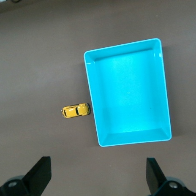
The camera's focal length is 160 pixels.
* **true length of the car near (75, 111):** 10.7 cm
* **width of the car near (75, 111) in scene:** 4.1 cm
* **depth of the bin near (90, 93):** 53.5 cm
